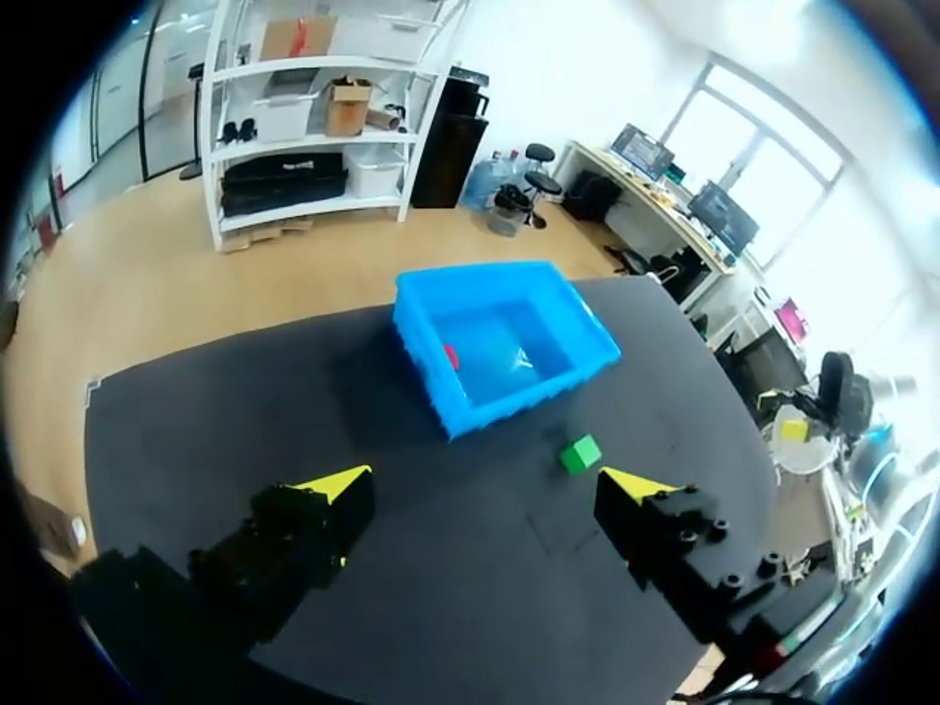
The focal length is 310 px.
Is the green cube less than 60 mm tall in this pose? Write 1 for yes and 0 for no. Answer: 1
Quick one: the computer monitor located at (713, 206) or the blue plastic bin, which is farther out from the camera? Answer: When the blue plastic bin and the computer monitor located at (713, 206) are compared by camera distance, the farther is the computer monitor.
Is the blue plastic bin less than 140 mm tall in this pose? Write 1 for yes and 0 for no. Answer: 1
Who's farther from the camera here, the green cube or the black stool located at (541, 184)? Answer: In terms of distance to the camera, between the green cube and the black stool located at (541, 184) the larger belongs to the black stool.
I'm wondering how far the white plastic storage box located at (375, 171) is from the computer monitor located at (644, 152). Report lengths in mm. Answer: The computer monitor located at (644, 152) and the white plastic storage box located at (375, 171) are 2349 mm apart.
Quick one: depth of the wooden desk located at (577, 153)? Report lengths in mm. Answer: The camera depth at the wooden desk located at (577, 153) is 2204 mm.
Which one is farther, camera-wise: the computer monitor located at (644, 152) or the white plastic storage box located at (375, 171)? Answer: When the computer monitor located at (644, 152) and the white plastic storage box located at (375, 171) are compared by camera distance, the farther is the computer monitor.
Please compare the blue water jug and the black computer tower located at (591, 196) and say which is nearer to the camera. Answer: Between the black computer tower located at (591, 196) and the blue water jug, the nearer to the camera turns out to be the blue water jug.
